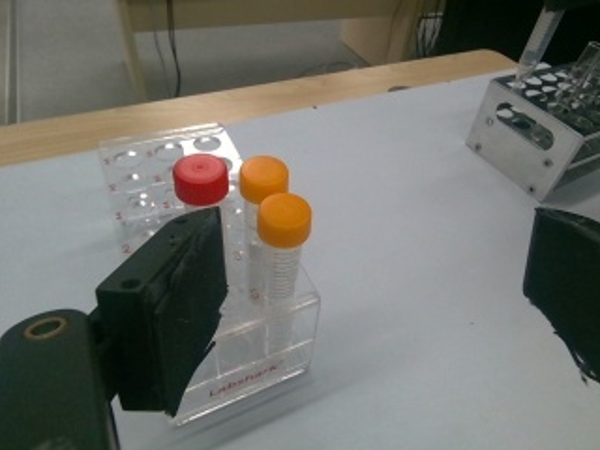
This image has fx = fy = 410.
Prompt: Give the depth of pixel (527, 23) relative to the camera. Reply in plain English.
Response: That's 114.8 cm.

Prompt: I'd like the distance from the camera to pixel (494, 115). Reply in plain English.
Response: I'd say 37.2 cm.

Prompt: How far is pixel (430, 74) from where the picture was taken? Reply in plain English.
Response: Roughly 57.6 cm from the viewpoint.

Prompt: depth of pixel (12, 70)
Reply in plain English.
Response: The depth is 183.1 cm.

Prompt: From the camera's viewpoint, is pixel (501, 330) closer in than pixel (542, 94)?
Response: Yes.

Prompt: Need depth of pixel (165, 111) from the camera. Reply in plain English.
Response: Somewhere near 46.0 cm.

